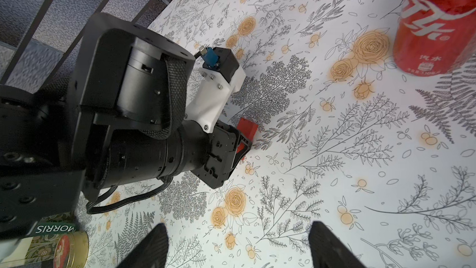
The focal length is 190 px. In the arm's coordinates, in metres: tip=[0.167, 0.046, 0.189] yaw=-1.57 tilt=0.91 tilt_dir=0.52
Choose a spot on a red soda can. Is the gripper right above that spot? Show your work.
Red soda can: pixel (454, 3)
Spot straight below the gripper: (314, 205)
Offset right in the image ≈ 0.130 m
Offset up in the image ≈ 0.141 m
Image right, in the arm's axes = (cos(yaw), sin(yaw)) = (cos(-1.57), sin(-1.57)) = (0.001, -1.000)
Image up, in the arm's axes = (-sin(yaw), cos(yaw)) = (1.000, 0.001)
Move = offset right * image right + offset up * image up = 0.130 * (0.001, -1.000) + 0.141 * (1.000, 0.001) = (0.141, -0.130) m
Target = tip + move = (0.167, 0.046) + (0.141, -0.130) = (0.308, -0.084) m
Distance to move = sqrt(0.141^2 + (-0.130)^2) = 0.192 m
Lined up (within 0.02 m)? 0.192 >= 0.02, so no
